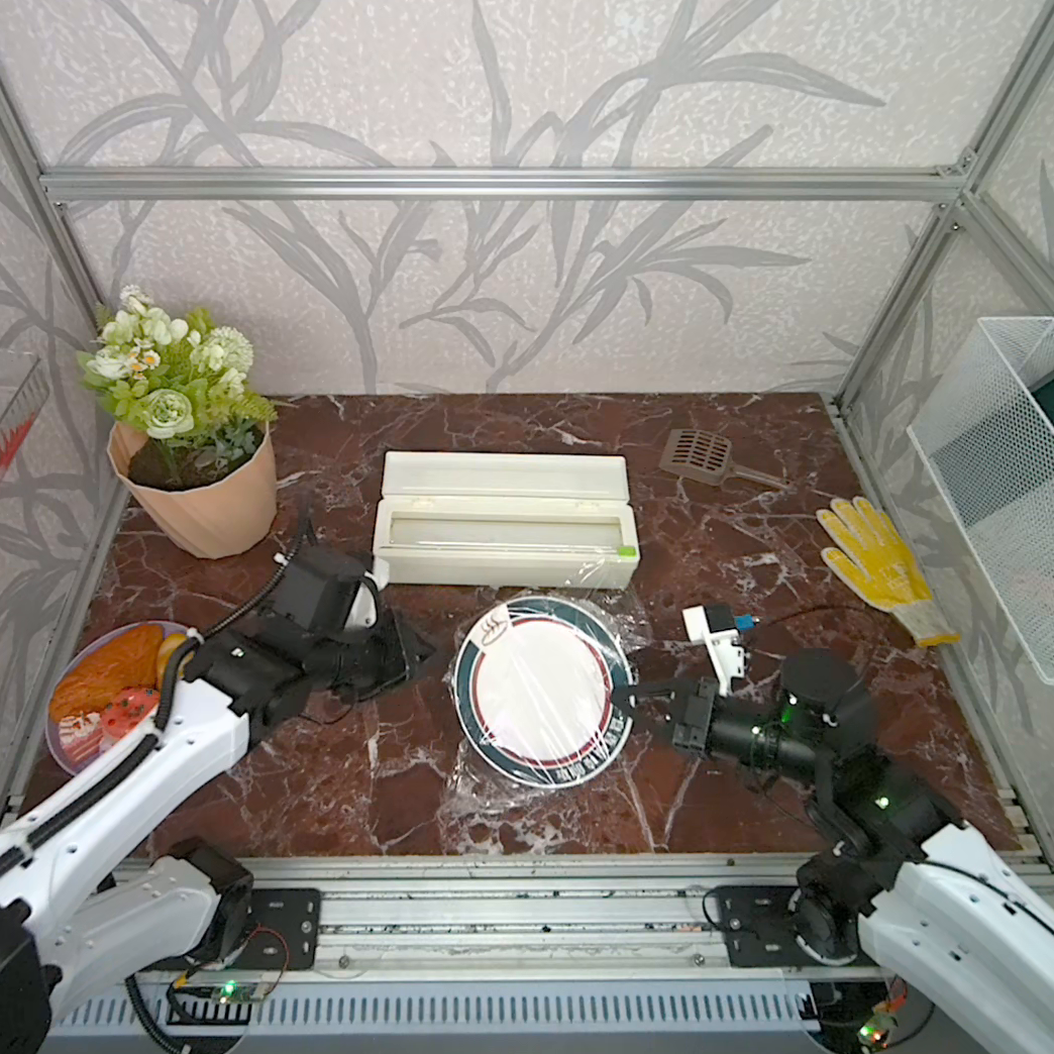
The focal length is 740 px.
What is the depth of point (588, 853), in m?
0.80
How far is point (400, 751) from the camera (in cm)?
86.8
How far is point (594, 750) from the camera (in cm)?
71.2
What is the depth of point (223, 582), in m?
1.02
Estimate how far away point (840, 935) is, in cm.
66.1
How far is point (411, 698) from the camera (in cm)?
91.2
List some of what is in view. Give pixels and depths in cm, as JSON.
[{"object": "aluminium front rail", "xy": [461, 917], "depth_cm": 76.3}, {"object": "beige flower pot", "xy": [231, 515], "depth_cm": 93.2}, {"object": "brown slotted spatula", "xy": [705, 457], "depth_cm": 112.2}, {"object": "white green artificial flowers", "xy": [174, 385], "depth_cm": 85.6}, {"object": "yellow work glove", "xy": [877, 565], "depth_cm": 102.4}]
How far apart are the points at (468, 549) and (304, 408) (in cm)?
43.1
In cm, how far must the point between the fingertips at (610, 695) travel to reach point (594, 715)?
2.5
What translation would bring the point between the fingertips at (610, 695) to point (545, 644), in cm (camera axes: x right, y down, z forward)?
-6.2, -4.6, 1.7
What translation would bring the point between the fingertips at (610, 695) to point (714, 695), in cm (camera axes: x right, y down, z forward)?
7.9, -2.2, -7.2
